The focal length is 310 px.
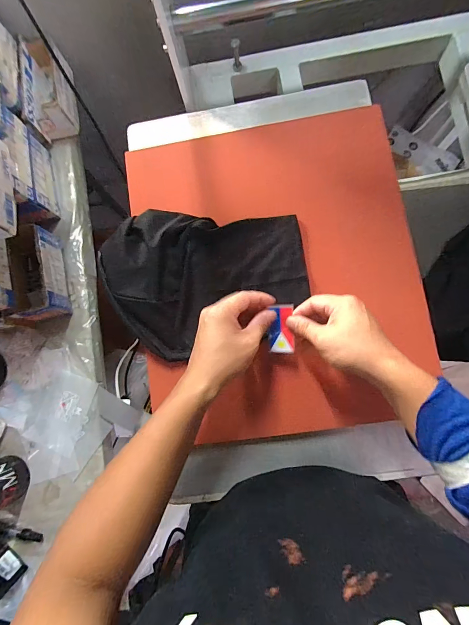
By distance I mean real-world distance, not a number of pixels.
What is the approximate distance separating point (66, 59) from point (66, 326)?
22.37 inches

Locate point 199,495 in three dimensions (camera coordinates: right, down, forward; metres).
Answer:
(-0.050, 0.264, 0.450)

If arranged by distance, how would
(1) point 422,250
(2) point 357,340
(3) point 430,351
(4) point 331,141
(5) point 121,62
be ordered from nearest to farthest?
(2) point 357,340, (3) point 430,351, (4) point 331,141, (1) point 422,250, (5) point 121,62

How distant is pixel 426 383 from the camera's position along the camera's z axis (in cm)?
31.1

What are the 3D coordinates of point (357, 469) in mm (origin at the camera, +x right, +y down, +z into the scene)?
(170, 218, 435)

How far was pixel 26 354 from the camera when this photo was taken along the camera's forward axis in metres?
0.619

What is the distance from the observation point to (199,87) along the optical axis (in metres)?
0.651

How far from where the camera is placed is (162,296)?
44.7cm

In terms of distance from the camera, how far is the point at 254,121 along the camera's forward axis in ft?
1.735

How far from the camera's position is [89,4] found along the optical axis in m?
0.639

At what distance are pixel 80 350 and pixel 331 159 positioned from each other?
22.26 inches

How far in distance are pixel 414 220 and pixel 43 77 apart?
0.826 metres

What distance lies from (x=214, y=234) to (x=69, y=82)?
0.522 meters

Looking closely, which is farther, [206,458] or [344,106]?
[344,106]

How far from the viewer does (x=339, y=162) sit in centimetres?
49.2

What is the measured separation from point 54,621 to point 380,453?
1.300ft

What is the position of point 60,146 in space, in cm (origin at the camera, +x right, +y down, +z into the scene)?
(-37.9, -35.9, 67.9)

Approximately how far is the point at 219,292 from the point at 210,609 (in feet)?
1.141

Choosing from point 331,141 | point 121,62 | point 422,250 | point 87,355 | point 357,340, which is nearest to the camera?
point 357,340

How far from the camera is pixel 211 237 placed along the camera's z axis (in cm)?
46.0

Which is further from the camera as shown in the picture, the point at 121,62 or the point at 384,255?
the point at 121,62

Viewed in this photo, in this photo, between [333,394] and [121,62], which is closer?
[333,394]

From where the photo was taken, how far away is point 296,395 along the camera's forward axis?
0.445 m
